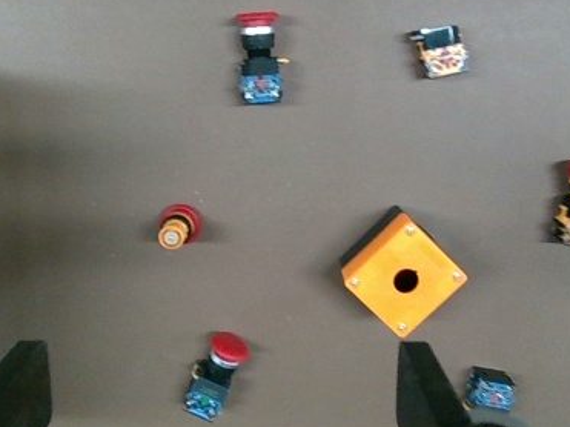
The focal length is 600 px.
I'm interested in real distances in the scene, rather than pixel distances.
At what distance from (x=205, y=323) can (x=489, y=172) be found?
0.300m

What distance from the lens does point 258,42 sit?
48.8 cm

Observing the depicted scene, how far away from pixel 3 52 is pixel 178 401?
1.209 feet

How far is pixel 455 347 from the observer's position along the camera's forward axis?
23.11 inches

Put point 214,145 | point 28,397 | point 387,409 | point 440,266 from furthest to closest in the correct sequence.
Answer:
point 387,409
point 214,145
point 440,266
point 28,397

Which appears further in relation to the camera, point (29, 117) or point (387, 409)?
point (387, 409)

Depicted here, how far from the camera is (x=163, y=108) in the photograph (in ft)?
1.732

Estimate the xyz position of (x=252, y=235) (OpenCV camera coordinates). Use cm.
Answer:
(-3.0, 2.0, 55.8)

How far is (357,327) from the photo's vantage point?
0.582m

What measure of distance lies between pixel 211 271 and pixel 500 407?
0.297 meters

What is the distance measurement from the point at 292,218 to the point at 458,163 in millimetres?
159

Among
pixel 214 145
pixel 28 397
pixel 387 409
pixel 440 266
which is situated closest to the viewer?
pixel 28 397

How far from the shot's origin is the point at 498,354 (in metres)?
0.589

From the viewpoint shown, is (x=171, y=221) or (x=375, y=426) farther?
(x=375, y=426)

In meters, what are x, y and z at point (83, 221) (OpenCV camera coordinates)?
(-0.188, 0.007, 0.554)

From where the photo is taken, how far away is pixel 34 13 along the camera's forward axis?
50.6cm

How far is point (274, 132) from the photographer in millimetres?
533

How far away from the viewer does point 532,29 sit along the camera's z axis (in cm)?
51.1

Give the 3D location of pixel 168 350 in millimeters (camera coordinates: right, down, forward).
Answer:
(-113, 132, 587)

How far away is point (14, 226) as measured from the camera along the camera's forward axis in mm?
555

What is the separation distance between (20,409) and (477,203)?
18.88 inches

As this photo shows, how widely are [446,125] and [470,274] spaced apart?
0.143m

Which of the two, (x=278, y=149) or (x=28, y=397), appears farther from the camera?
(x=278, y=149)
